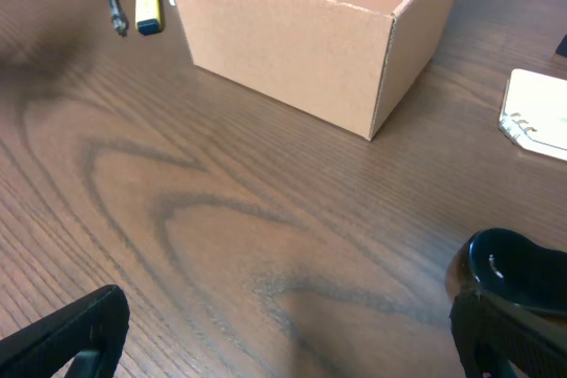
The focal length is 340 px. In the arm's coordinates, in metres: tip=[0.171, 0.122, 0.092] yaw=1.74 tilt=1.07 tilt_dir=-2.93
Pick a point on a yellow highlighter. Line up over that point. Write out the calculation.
Yellow highlighter: at (153, 22)
Going straight down, the gripper lands at: (299, 371)
Gap right in the picture ≈ -0.149 m
Gap up in the picture ≈ 0.331 m
Picture right, in the arm's axes = (cos(yaw), sin(yaw)) = (cos(1.74), sin(1.74)) = (-0.168, 0.986)
Picture up, in the arm's axes = (-sin(yaw), cos(yaw)) = (-0.986, -0.168)
Move = gap right × picture right + gap up × picture up = -0.149 × (-0.168, 0.986) + 0.331 × (-0.986, -0.168) = (-0.301, -0.203) m
New position = tip + move = (0.171, 0.122) + (-0.301, -0.203) = (-0.130, -0.081) m
Distance to move = √((-0.301)² + (-0.203)²) = 0.363 m
Lined up already (within 0.02 m)? 0.363 ≥ 0.02, so no
